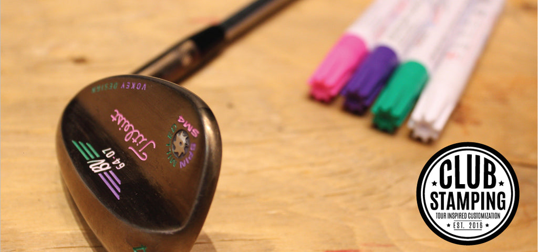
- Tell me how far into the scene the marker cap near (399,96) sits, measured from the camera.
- around 34.7 cm
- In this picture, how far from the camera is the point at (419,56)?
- around 36.4 cm
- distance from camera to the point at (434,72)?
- around 36.4 cm
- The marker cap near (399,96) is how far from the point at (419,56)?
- around 2.9 cm
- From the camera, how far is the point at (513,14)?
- around 44.0 cm
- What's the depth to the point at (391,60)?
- around 36.4 cm
